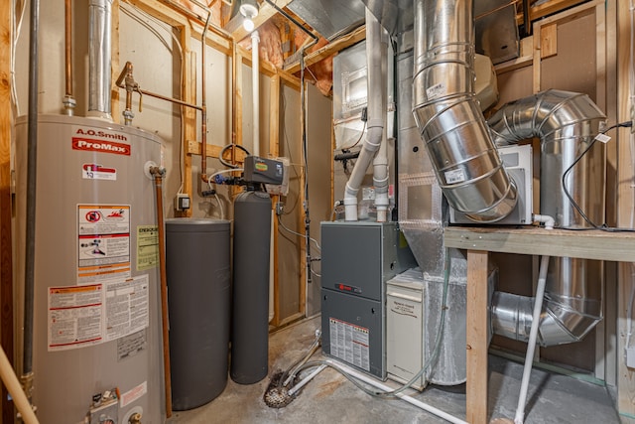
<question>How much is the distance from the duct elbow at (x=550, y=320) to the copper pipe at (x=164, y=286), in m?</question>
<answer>1.799 m</answer>
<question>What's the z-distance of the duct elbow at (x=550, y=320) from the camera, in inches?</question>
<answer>58.8 in</answer>
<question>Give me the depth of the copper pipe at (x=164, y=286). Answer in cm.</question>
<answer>136.5 cm</answer>
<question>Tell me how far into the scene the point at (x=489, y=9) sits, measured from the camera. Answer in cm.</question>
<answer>166.9 cm</answer>
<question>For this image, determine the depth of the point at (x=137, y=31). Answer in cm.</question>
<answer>173.4 cm</answer>
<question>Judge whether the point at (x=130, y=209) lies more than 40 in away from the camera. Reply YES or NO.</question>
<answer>YES</answer>
